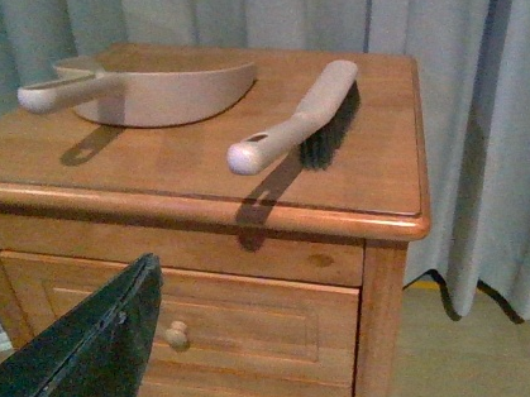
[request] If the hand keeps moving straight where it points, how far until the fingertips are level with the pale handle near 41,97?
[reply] roughly 0.283 meters
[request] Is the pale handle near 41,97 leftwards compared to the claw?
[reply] yes
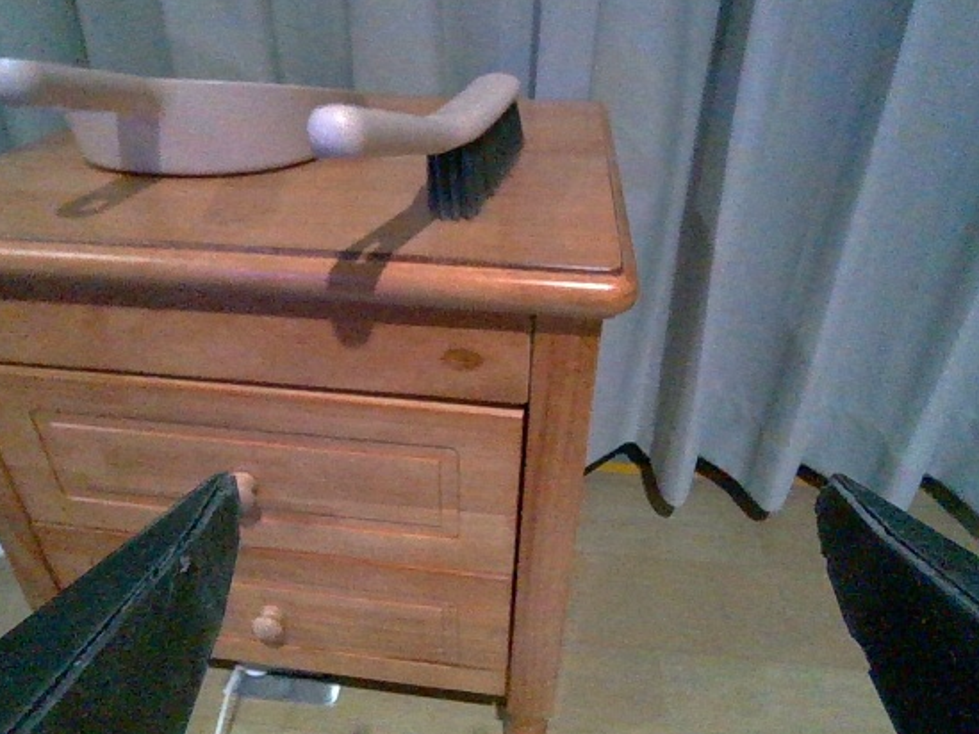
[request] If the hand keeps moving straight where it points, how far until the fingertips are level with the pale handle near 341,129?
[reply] roughly 0.192 meters
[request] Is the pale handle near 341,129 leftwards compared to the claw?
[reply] yes
